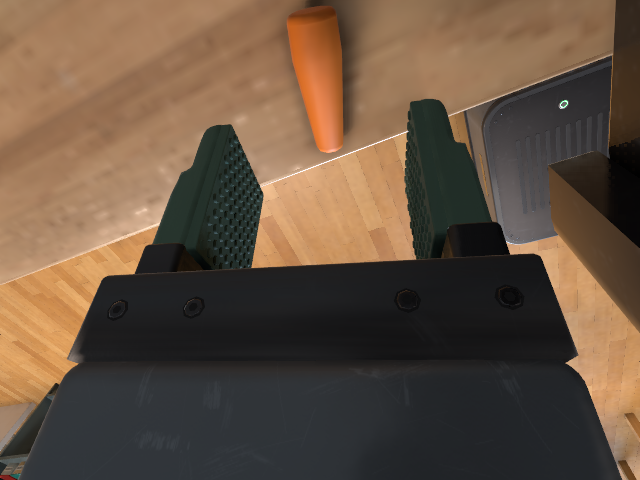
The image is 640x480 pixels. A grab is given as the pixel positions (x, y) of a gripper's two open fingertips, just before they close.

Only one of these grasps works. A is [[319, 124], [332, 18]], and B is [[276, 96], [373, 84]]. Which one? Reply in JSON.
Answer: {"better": "B", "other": "too_narrow"}

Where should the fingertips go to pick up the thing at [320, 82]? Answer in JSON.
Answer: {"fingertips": [[282, 87], [364, 81]]}

